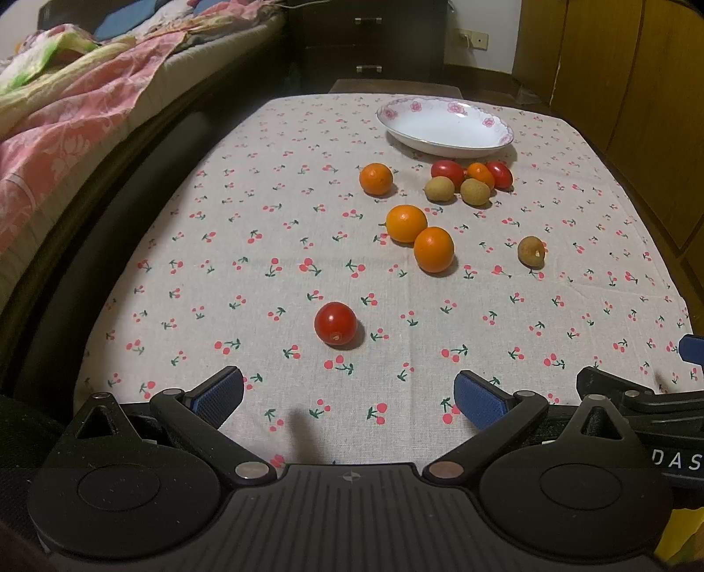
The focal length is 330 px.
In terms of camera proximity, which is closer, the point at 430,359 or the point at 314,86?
the point at 430,359

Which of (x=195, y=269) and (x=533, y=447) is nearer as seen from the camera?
(x=533, y=447)

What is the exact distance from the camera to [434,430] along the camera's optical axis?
189 mm

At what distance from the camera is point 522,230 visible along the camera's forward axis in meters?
0.298

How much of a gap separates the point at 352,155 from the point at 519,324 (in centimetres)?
27.9

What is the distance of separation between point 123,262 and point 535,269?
1.322ft

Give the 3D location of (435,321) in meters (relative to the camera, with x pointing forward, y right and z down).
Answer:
(0.237, 0.062, 0.018)

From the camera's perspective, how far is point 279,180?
35.3cm

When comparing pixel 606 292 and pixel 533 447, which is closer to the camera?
pixel 533 447

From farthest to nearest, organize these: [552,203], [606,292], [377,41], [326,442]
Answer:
[377,41]
[552,203]
[606,292]
[326,442]

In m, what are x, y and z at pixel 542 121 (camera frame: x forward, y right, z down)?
(0.473, 0.356, -0.326)

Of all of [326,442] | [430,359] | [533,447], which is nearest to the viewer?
[533,447]

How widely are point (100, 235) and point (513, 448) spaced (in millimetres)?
349

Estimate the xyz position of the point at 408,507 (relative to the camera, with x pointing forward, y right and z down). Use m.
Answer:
(0.050, 0.010, 0.038)

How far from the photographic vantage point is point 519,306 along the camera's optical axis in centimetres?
24.3

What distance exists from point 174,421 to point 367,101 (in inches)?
22.96

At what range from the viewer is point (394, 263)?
0.272 metres

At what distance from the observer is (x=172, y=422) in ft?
0.246

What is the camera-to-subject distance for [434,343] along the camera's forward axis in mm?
227

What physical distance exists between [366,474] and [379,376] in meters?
0.155

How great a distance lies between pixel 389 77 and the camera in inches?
41.12

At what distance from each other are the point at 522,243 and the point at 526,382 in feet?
0.411

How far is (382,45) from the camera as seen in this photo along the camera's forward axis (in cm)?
93.8
